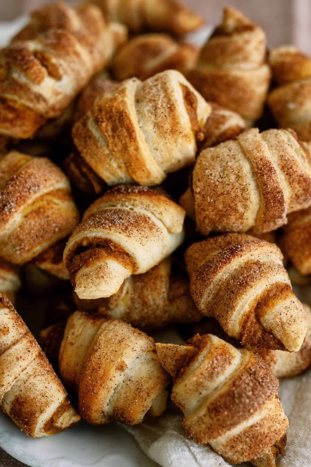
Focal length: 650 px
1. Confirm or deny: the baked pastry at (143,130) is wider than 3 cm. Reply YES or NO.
YES
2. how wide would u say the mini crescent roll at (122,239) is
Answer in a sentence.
For the mini crescent roll at (122,239), the width is 3.6 cm.
